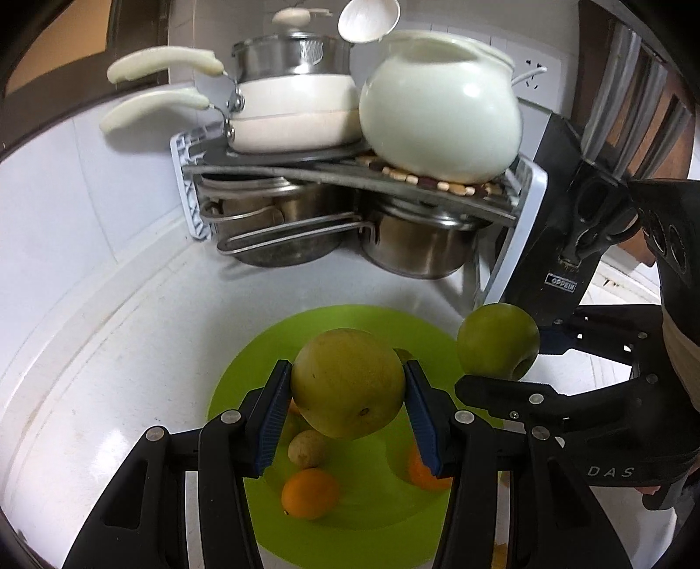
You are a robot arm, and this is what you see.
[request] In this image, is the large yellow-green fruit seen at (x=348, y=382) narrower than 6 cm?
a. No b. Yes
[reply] b
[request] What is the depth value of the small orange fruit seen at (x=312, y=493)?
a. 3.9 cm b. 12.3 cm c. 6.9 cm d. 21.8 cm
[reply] b
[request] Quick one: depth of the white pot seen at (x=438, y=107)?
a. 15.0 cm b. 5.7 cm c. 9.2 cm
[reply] a
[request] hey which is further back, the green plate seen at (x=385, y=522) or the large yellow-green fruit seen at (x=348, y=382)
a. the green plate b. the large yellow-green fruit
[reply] a
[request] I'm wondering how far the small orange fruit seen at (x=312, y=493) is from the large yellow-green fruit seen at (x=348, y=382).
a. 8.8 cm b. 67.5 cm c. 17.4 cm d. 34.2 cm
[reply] a
